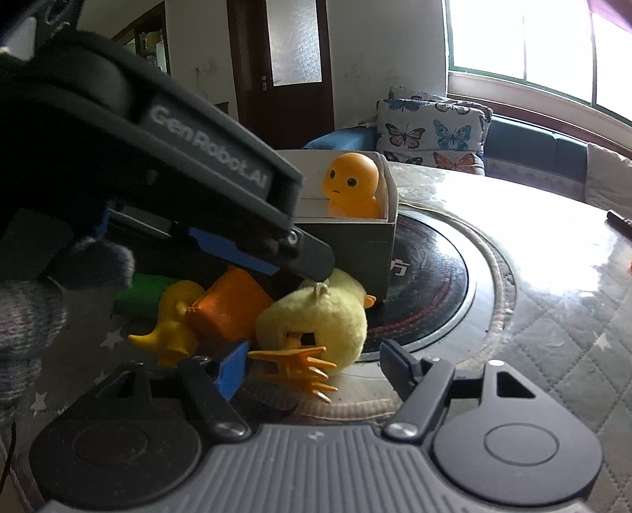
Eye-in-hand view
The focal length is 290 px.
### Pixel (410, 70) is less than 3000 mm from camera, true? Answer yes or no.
yes

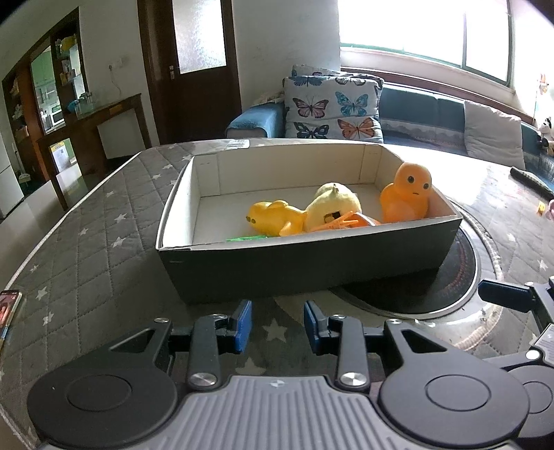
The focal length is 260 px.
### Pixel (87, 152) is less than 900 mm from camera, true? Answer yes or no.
no

